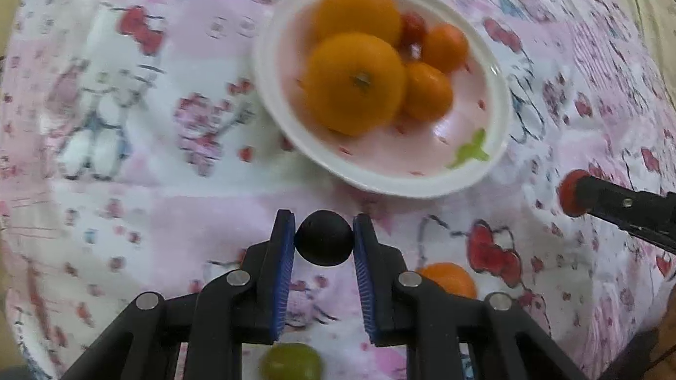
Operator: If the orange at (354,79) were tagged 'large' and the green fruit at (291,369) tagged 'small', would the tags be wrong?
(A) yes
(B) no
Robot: B
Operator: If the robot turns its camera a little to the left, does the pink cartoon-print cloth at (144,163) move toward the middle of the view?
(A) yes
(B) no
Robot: A
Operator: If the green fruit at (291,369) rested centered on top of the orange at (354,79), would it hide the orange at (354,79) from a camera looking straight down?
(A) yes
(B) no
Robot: B
